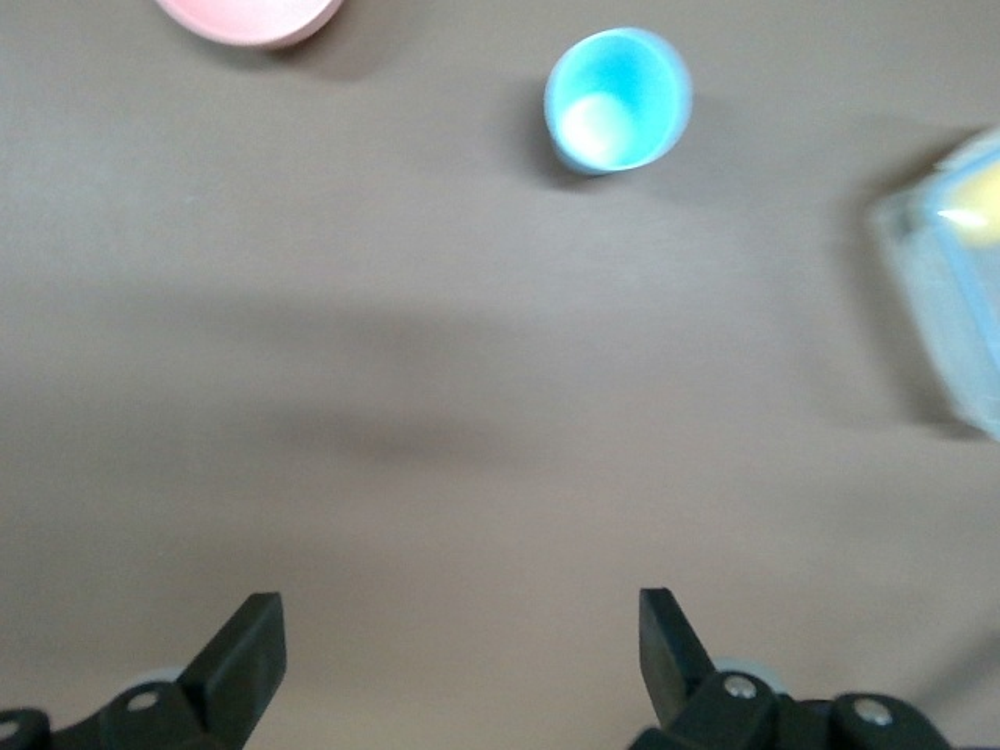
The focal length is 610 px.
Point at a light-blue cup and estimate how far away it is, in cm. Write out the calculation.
Location: (619, 85)
Edge pixels: (597, 33), (638, 166)
Apparent size = sqrt((638 - 597)^2 + (166 - 33)^2) = 139 px
True size: about 8.4 cm
Depth = focal length * true size / apparent size = 610 * 8.4 / 139 = 36.9 cm
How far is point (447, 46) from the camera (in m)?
0.41
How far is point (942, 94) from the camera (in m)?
0.42
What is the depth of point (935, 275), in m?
0.40
